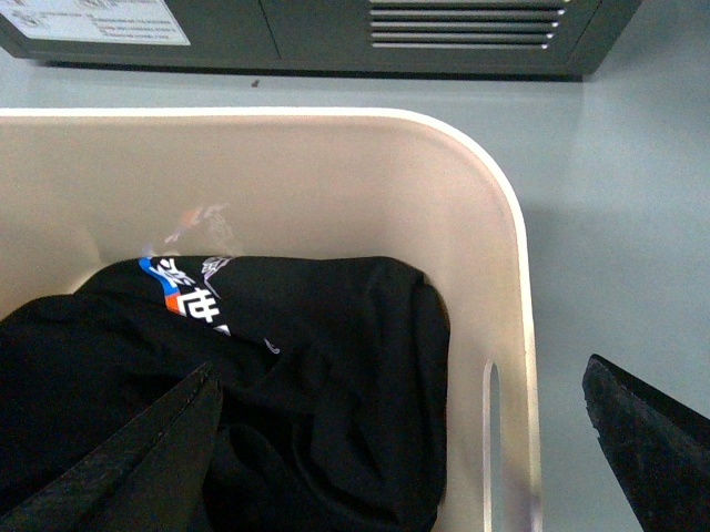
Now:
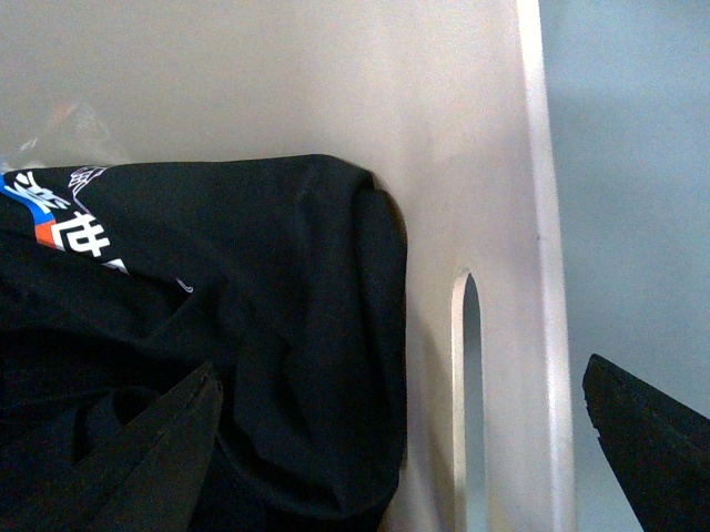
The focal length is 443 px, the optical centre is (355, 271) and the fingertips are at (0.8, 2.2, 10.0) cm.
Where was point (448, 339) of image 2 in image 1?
[481, 400]
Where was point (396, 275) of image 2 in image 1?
[441, 351]
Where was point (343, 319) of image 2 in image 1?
[403, 382]
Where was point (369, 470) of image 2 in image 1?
[419, 500]
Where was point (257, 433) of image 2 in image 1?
[332, 468]
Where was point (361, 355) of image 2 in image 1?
[415, 409]
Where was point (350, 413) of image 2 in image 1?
[407, 454]
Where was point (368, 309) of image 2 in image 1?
[421, 375]
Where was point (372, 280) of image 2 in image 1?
[424, 354]
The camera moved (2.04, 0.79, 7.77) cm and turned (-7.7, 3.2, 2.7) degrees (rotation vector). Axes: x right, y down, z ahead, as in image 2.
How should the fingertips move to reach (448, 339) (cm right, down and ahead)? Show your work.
In image 1: (481, 400)
Lens distortion: small
With the camera's turn undone = (481, 400) rotated by (7.7, -3.2, -2.7) degrees = (456, 331)
Parallax in x = 456 - 448 = 8 px, too small to triangulate
Estimated depth ~ 12.4 cm
Right of the camera = (x - centre x) * depth / focal length = (448 - 355) * 12.4 / 443 = 2.6 cm
Down from the camera = (y - centre y) * depth / focal length = (339 - 271) * 12.4 / 443 = 1.9 cm
Offset = (right, down, depth) - fingertips = (2.6, 1.9, 12.4) - (0.8, 2.2, 10.0) = (1.8, -0.3, 2.4) cm
Would the fingertips close on that exact spot? no
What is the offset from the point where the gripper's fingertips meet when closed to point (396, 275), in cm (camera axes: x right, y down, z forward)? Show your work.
In image 1: (441, 351)
Lens distortion: small
With the camera's turn undone = (441, 351) rotated by (7.7, -3.2, -2.7) degrees = (417, 287)
Parallax in x = 417 - 396 = 21 px
Pixels from centre = 417 - 355 = 62 px
Depth = (focal length * move right - pixels from centre * move ahead) / parallax = (443 * 2.04 - 62 * 7.77) / 21 = (903.72 - 481.74) / 21 = 421.98 / 21 = 20.1 cm
Right of the camera = (x - centre x) * depth / focal length = (396 - 355) * 20.1 / 443 = 1.9 cm
Down from the camera = (y - centre y) * depth / focal length = (275 - 271) * 20.1 / 443 = 0.2 cm
Offset = (right, down, depth) - fingertips = (1.9, 0.2, 20.1) - (0.8, 2.2, 10.0) = (1.1, -2.0, 10.1) cm
Would the fingertips close on that exact spot? no
